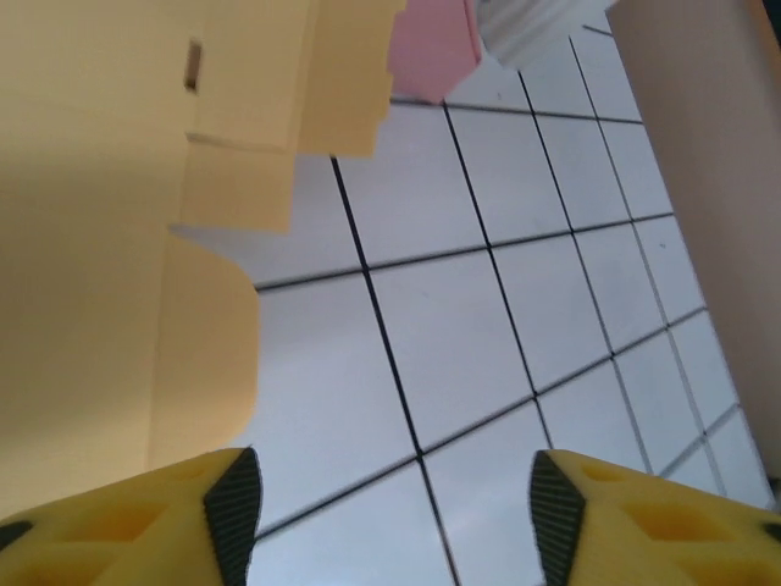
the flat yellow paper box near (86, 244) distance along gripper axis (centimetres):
10
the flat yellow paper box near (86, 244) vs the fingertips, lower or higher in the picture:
higher
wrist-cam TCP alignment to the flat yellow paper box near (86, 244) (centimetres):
left 12 and up 1
